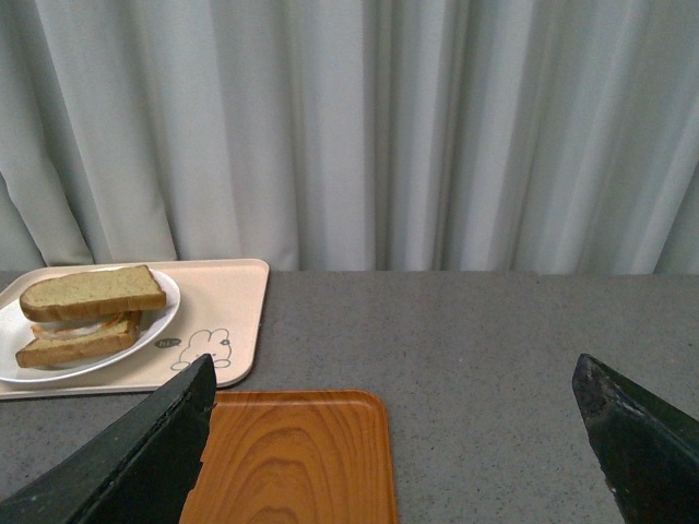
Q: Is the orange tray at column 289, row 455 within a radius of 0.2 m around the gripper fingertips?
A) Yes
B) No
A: B)
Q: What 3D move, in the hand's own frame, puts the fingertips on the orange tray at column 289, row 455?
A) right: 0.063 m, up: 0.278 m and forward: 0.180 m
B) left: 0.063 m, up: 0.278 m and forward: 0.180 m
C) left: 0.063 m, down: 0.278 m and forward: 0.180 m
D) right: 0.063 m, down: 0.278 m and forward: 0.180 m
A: C)
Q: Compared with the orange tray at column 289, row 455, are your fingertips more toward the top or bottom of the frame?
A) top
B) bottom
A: A)
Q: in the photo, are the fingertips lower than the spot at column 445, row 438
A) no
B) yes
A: A)
